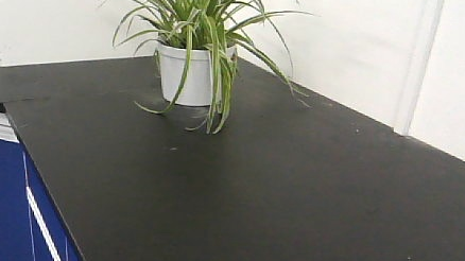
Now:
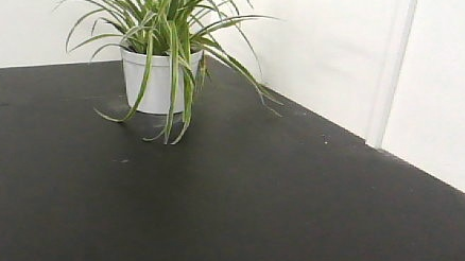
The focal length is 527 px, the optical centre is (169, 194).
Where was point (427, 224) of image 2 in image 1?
[464, 202]
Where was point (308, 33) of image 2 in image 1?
[333, 28]
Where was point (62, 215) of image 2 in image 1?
[129, 198]
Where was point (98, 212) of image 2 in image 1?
[161, 194]
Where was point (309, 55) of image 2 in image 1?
[334, 49]
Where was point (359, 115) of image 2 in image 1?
[386, 104]
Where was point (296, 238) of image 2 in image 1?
[348, 215]
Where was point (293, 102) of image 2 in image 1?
[318, 94]
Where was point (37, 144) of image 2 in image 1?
[88, 134]
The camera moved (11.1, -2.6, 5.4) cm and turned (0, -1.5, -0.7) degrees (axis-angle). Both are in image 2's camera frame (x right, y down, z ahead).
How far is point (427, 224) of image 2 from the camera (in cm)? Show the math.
Same point in image 1: (464, 202)
Lens distortion: too large to triangulate
Depth by eye ≈ 77.9 cm
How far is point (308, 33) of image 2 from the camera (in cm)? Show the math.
Same point in image 1: (333, 28)
Lens distortion: small
Corrected for the turn = (333, 28) rotated by (0, 1.5, 0.7) degrees = (350, 29)
Shift in x = 350 − 308 = 42 px
Pixels from centre = 350 − 169 = 181 px
Depth = (focal length × move right − pixels from centre × move ahead) / shift = (527 × 11.1 − 181 × 5.4) / 42 = (5849.7 − 977.4) / 42 = 4872.3 / 42 = 116.0 cm
